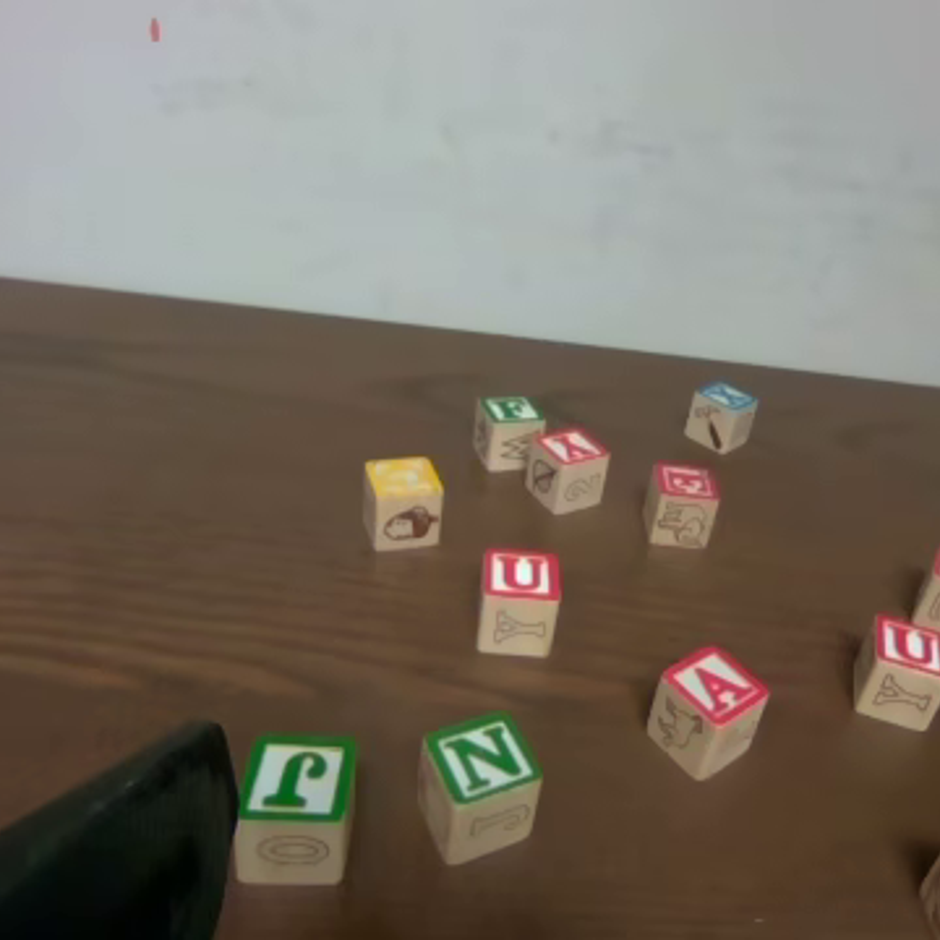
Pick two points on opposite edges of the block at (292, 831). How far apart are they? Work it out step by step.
Real span ≈ 4.1 cm
Edges: (289, 883), (299, 738)
Span in pixels = sqrt((299 - 289)^2 + (883 - 738)^2) = 145 px
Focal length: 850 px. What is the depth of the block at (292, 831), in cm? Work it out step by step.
Distance = focal length * real span / span in pixels = 850 * 4.1 / 145 = 24.0 cm
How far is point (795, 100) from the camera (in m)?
0.551
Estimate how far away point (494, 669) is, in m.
0.334
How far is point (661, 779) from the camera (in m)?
0.303
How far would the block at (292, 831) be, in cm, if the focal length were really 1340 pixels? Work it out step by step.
Distance = focal length * real span / span in pixels = 1340 * 4.1 / 145 = 37.9 cm
